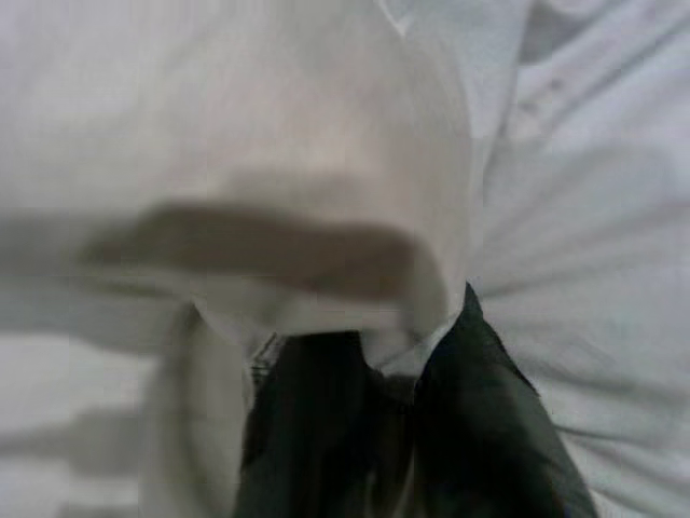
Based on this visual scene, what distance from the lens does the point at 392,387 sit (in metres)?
0.064

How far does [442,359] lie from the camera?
0.202ft

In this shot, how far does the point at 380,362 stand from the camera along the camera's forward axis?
64 mm

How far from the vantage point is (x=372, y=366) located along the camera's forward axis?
6.4 cm
